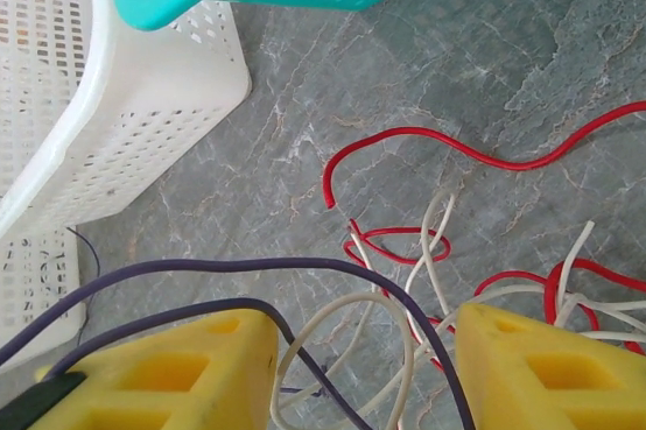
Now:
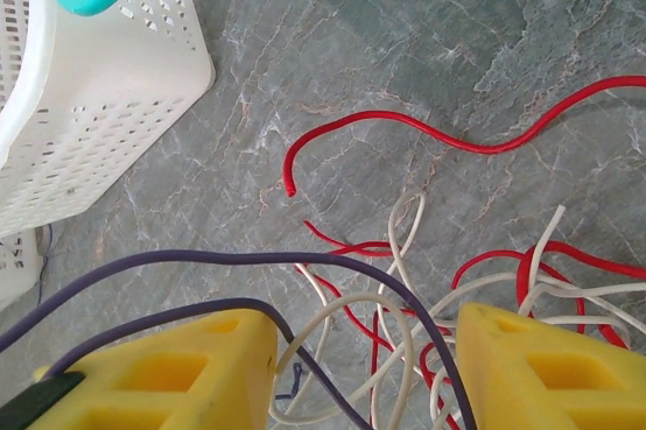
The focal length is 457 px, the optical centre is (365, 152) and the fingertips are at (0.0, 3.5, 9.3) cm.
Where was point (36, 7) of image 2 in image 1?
[99, 21]
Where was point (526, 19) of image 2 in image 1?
[557, 42]
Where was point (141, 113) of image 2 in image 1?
[181, 121]
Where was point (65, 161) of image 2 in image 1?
[110, 163]
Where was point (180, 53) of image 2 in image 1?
[220, 64]
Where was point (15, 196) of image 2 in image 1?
[62, 194]
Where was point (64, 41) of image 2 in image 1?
[121, 53]
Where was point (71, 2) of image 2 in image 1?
[135, 19]
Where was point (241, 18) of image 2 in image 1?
[279, 32]
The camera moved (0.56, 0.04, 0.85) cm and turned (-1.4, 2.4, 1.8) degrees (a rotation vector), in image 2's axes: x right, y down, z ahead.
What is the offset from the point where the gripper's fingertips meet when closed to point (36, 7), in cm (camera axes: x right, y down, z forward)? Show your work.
In image 1: (99, 21)
Lens distortion: small
Without the rotation = (99, 21) rotated by (1.4, -2.4, -1.8) degrees = (66, 14)
Parallax in x = 66 - 36 = 30 px
Pixels from centre = 66 - 365 = -299 px
Depth = (focal length * move right - pixels from centre * move ahead) / parallax = (457 * 0.56 - (-299) * 0.85) / 30 = (255.92 - (-254.15)) / 30 = 510.07 / 30 = 17.0 cm
Right of the camera ≈ -12.4 cm
Down from the camera ≈ -5.5 cm
Offset = (right, down, depth) - fingertips = (-12.4, -5.5, 17.0) - (0.0, 3.5, 9.3) = (-12.4, -9.0, 7.7) cm
If I closed now, would that point be between the fingertips? no
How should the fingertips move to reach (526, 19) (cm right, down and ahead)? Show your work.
In image 1: (557, 42)
Lens distortion: small
Without the rotation = (557, 42) rotated by (1.4, -2.4, -1.8) degrees = (532, 26)
Parallax in y = 26 - 19 = 7 px, too small to triangulate
Estimated depth ≈ 16.4 cm
Right of the camera = (x - centre x) * depth / focal length = (526 - 365) * 16.4 / 457 = 5.8 cm
Down from the camera = (y - centre y) * depth / focal length = (19 - 152) * 16.4 / 457 = -4.8 cm
Offset = (right, down, depth) - fingertips = (5.8, -4.8, 16.4) - (0.0, 3.5, 9.3) = (5.8, -8.3, 7.1) cm
If I closed now, would that point be between the fingertips? no
